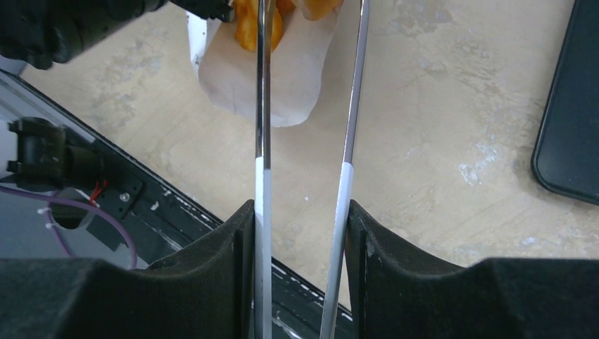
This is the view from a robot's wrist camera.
[request] Please compare point column 569, row 97 and point column 260, row 284 and say which is nearer to the camera.
[reply] That's point column 260, row 284.
[request] camera to point column 379, row 213 distance pls
Give it in cm. A rough figure will do.
[reply] 43 centimeters, roughly.
[request] Which is farther out, point column 88, row 124 or point column 227, row 243?
[reply] It would be point column 88, row 124.
[request] What's the depth to point column 169, row 39, in cm? A rough figure will do.
[reply] Around 52 centimeters.
[request] Calculate the distance from point column 260, row 284 to point column 169, row 39. Give it in cm. A rough figure will do.
[reply] Best guess: 53 centimeters.
[request] Kindly provide the distance between point column 227, row 243 and point column 569, row 97. Give it in cm. A rough figure will do.
[reply] Around 51 centimeters, point to point.
[request] what's the real distance point column 377, row 156 to point column 379, row 213
Give it in cm. A rough figure will do.
[reply] Straight line: 8 centimeters.
